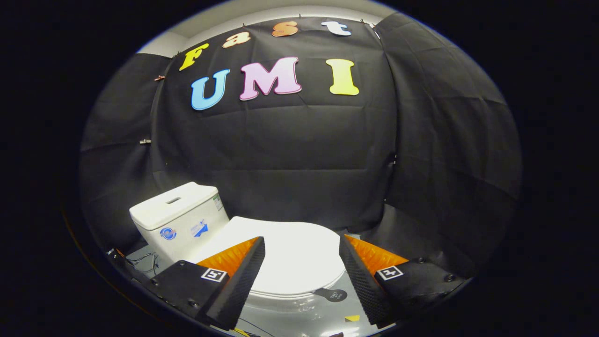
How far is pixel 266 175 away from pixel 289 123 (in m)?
0.380

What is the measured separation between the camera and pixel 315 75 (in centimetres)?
71.8

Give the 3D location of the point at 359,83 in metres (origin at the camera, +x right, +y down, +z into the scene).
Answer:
(0.338, -0.609, 0.727)

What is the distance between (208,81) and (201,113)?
0.279 metres

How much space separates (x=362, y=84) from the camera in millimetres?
730

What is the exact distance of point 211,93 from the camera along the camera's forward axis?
0.730 meters

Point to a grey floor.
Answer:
[300, 318]

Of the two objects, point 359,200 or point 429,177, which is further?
point 359,200

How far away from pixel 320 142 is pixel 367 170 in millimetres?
351

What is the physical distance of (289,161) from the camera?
0.870 metres

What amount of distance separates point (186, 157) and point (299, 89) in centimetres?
96.5

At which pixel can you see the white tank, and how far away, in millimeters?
[180, 217], 349 millimeters

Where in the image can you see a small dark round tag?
(332, 295)

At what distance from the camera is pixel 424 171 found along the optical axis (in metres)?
0.640

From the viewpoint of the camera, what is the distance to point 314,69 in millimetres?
706

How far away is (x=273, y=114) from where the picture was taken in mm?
791

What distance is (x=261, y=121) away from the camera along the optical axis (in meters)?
0.803

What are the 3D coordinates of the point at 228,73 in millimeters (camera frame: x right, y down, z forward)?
(-503, -739, 691)

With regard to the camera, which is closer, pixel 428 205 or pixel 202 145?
pixel 428 205

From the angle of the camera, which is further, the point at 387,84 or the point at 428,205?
the point at 387,84
